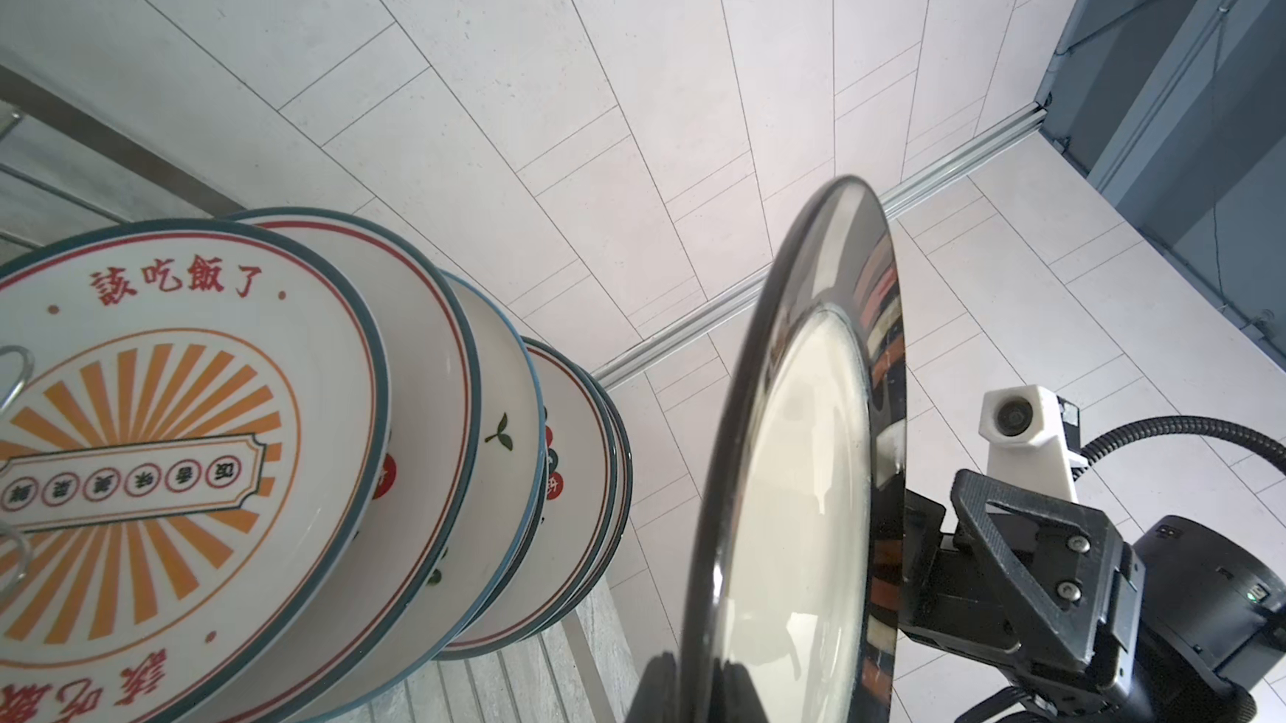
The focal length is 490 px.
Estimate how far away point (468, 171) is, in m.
0.52
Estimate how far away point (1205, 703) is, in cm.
24.2
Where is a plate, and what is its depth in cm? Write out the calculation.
Position in the image: (204, 406)
Endpoints: (194, 220), (194, 706)
Apparent size = 706 − 220 = 486 px
True size ≈ 17.0 cm
Depth = focal length × true size / apparent size = 490 × 17.0 / 486 = 17.1 cm
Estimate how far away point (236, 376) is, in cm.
19.0
